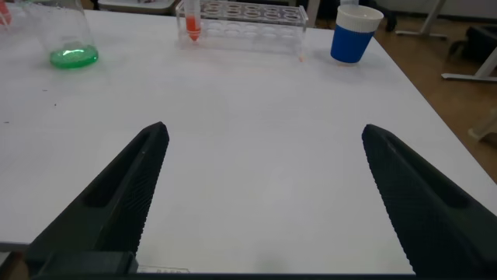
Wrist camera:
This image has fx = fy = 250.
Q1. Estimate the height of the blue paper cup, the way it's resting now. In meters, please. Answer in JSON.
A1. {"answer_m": 0.093}

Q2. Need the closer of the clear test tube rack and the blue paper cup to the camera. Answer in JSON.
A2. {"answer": "blue paper cup"}

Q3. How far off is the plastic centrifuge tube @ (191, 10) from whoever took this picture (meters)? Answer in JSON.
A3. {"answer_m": 0.449}

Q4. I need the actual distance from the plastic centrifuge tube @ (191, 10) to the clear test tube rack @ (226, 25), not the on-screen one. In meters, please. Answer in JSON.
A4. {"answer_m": 0.085}

